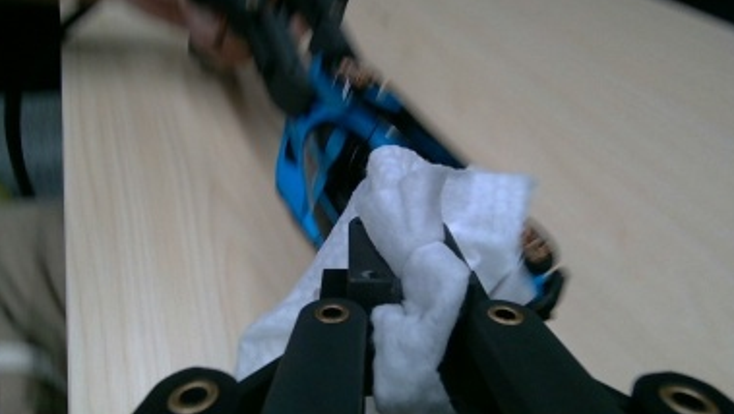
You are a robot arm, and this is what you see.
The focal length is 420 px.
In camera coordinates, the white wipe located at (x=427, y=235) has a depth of 9 centimetres.
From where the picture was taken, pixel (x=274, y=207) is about 21 centimetres away.
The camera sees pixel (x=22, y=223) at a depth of 28 centimetres.
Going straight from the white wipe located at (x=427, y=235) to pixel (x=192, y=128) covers 21 centimetres.
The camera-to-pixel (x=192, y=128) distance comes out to 25 centimetres.
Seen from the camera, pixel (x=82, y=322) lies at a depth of 16 centimetres.
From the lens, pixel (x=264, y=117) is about 26 centimetres away.
